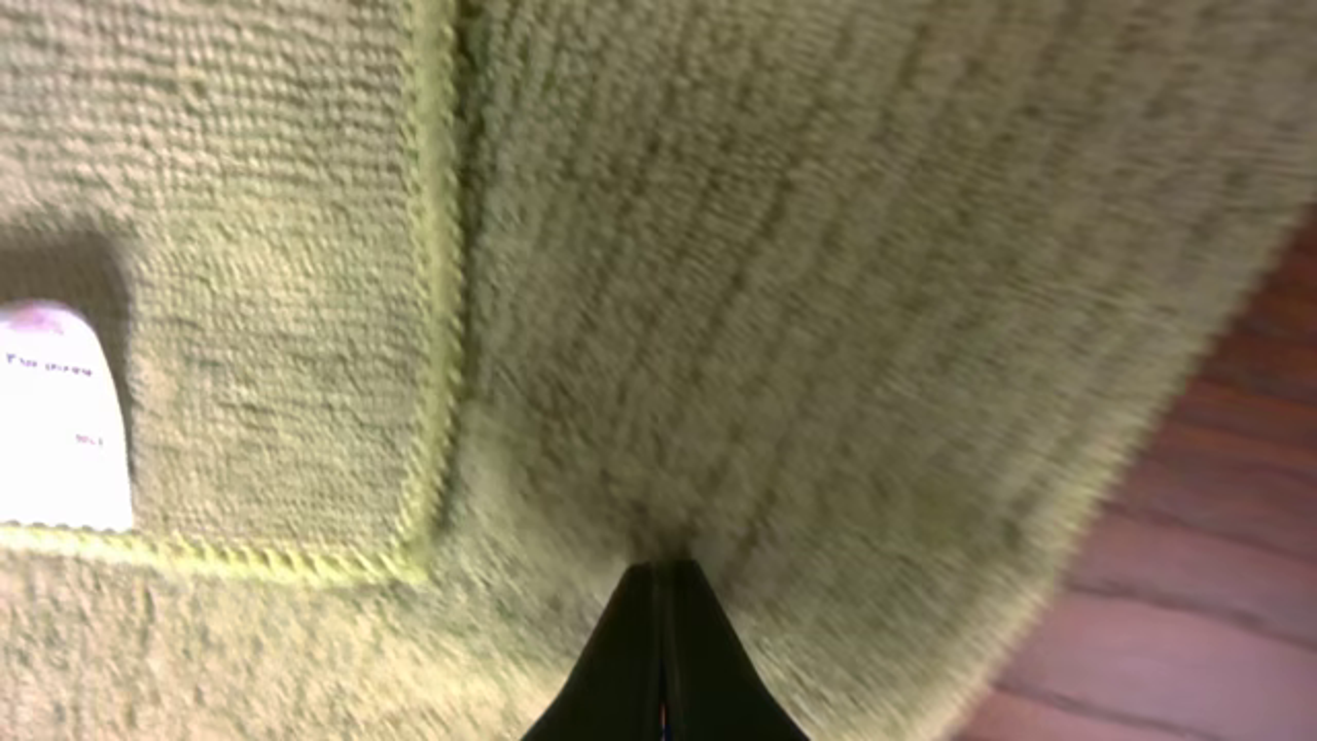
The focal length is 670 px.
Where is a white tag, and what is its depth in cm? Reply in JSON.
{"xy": [62, 422], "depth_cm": 8.1}
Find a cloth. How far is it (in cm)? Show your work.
Location: (867, 235)
Opposite edges: (126, 369), (1188, 369)
Size in the image = 1188 − 126 = 1062 px
Physical size ≈ 13.8 cm
Depth = focal length × physical size ÷ size in the image = 670 × 13.8 ÷ 1062 = 8.7 cm
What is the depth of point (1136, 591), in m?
0.106
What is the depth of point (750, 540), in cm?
9.6
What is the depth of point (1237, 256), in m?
0.085
